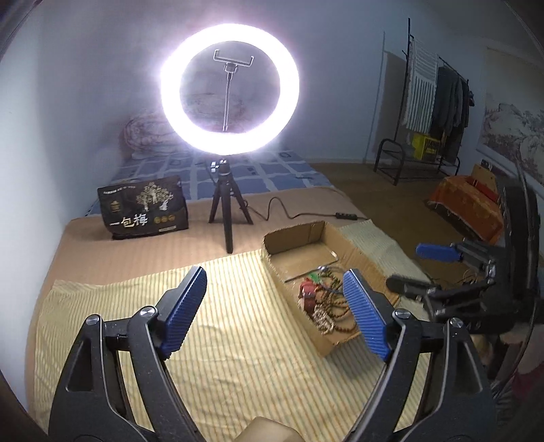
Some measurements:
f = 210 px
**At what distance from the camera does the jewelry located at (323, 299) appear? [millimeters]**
Looks like 355 millimeters.

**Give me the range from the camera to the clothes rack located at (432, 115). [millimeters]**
It's about 1541 millimeters away.

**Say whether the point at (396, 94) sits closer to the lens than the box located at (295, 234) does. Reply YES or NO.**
NO

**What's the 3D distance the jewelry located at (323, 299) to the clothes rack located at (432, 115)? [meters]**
Close to 2.32 meters.

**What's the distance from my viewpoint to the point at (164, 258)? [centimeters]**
Approximately 43 centimeters.

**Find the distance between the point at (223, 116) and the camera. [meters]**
Roughly 1.03 meters.

